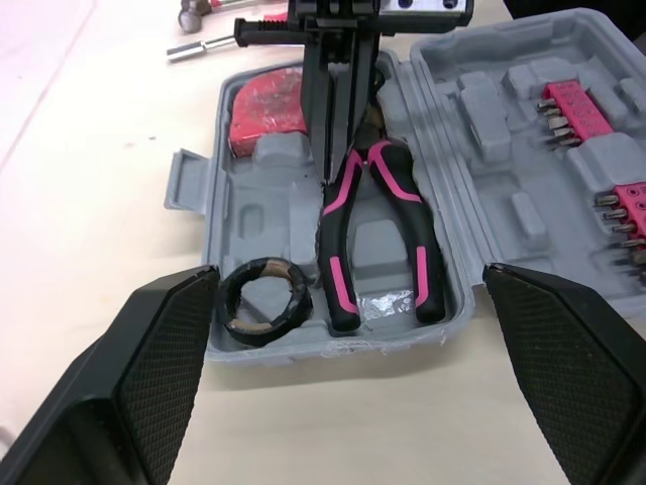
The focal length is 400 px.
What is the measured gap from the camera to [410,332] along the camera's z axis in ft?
0.52

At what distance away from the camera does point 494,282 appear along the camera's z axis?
0.324 feet

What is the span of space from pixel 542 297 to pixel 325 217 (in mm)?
127

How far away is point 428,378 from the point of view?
0.512ft

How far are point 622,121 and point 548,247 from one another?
8.8 centimetres

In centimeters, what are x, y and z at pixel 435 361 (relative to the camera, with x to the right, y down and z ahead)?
(4.5, 4.8, 15.9)

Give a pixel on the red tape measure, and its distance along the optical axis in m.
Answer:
[268,105], 0.248 m

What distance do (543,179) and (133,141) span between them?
26.4 centimetres

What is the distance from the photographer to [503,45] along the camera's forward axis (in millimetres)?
249

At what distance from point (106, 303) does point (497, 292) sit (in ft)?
0.64

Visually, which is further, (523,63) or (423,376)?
(523,63)

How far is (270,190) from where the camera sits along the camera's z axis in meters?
0.22

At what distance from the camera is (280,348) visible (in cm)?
16.1

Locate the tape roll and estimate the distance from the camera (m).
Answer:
(263, 300), 0.184 m

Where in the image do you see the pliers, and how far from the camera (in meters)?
[338,253], 0.184 meters

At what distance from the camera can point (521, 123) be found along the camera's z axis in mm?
216

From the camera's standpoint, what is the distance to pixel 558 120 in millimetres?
206

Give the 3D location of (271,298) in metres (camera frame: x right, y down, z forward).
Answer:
(-0.024, 0.026, 0.184)

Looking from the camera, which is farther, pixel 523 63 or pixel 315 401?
pixel 523 63

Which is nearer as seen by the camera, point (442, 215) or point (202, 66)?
point (442, 215)
